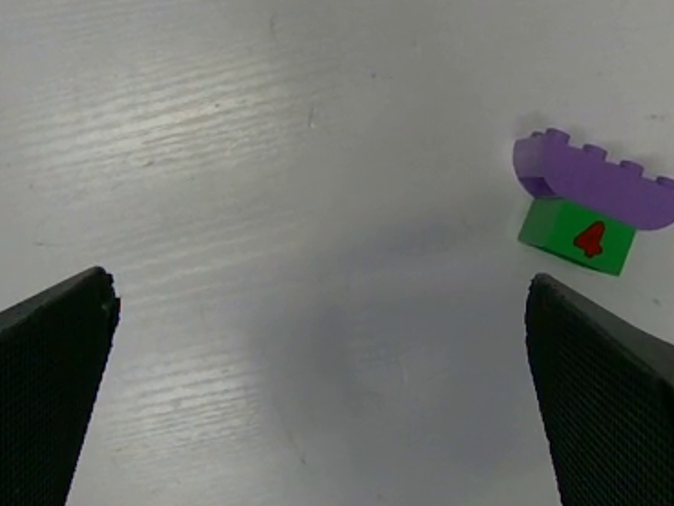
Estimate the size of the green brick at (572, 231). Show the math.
Real size: about 3.9 cm
Endpoints: (528, 215), (627, 253)
Size in the image = sqrt((627 - 528)^2 + (253 - 215)^2) = 106 px
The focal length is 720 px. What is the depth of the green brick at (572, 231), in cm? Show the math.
Depth = focal length * real size / size in the image = 720 * 3.9 / 106 = 26.5 cm
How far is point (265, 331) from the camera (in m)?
0.288
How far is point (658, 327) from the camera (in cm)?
30.0
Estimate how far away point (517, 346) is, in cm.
29.6
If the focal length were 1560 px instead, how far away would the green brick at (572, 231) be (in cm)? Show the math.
Depth = focal length * real size / size in the image = 1560 * 3.9 / 106 = 57.4 cm
